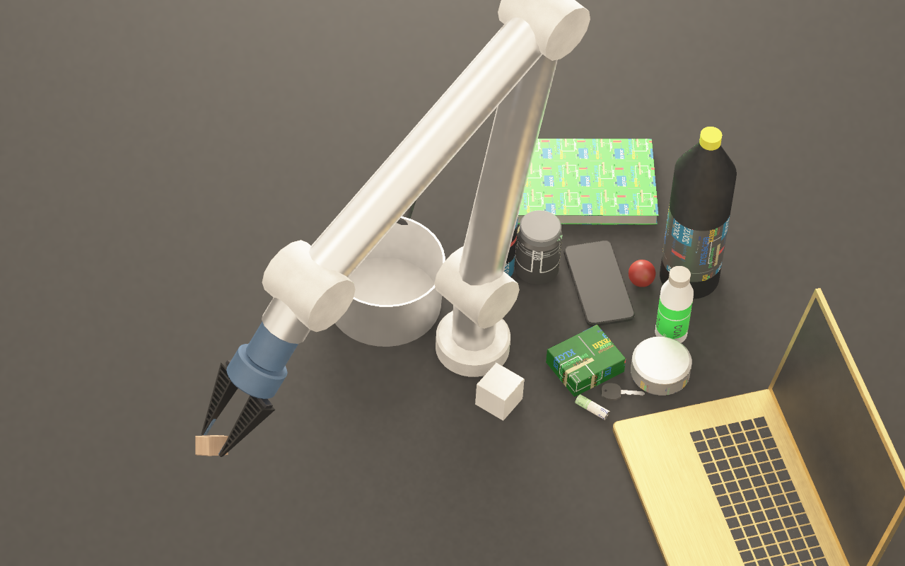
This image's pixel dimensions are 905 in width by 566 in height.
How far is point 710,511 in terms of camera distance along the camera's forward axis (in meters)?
4.266

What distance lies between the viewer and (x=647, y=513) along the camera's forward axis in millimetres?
4263

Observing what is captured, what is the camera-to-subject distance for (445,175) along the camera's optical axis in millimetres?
4646

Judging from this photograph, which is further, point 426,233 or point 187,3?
point 187,3

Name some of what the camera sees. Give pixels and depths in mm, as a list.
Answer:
- cube (499, 391): 4336 mm
- ball (642, 273): 4497 mm

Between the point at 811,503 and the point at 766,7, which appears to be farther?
the point at 766,7

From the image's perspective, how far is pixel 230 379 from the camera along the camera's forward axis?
4022mm

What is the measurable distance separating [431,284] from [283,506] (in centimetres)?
44.4

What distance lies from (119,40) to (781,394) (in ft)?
3.915

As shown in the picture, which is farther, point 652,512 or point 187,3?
point 187,3

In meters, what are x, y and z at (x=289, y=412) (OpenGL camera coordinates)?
(-0.229, -0.182, -4.360)

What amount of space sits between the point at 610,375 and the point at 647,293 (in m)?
0.169

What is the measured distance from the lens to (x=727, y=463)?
4318mm

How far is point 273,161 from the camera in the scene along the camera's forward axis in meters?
4.651

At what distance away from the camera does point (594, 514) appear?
4.270 meters

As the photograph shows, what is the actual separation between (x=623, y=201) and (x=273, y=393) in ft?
2.682

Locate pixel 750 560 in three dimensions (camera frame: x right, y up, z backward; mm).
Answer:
(406, -378, -4217)

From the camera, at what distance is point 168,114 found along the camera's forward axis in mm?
4702
